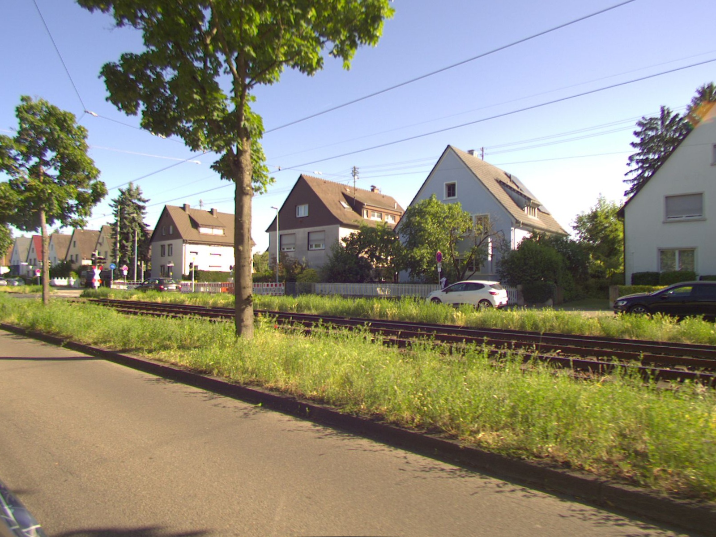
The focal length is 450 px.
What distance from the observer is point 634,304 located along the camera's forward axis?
17.1 meters

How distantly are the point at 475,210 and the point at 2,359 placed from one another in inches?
1133

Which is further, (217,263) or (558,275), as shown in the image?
(217,263)

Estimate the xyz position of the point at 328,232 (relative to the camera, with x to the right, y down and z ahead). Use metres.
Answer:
(-2.72, -3.25, 41.17)

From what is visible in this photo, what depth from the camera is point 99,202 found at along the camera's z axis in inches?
598

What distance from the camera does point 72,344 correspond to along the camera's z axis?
30.5ft

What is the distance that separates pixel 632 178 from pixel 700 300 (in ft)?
164

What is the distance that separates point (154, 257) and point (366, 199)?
33509 millimetres

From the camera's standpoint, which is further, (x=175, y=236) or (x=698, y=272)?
(x=175, y=236)

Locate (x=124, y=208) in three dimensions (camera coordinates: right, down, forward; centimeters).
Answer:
(-3245, -814, 6141)

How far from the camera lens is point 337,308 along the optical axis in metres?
17.1

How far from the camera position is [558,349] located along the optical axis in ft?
31.0

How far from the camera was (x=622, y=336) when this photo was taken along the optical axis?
10.9m

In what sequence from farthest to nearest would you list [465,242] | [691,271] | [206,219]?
[206,219], [465,242], [691,271]

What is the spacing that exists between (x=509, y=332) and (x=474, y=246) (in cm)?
1900

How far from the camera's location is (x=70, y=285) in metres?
67.9

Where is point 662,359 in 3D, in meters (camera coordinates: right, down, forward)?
(5.60, 1.62, 8.34)

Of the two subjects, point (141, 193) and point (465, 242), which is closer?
point (465, 242)

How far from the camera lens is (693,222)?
24.1 m

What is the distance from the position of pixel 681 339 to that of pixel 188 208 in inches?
2442

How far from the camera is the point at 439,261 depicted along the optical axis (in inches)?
967

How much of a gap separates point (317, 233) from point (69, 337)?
32.8 metres

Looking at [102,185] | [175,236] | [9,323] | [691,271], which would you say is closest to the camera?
[9,323]
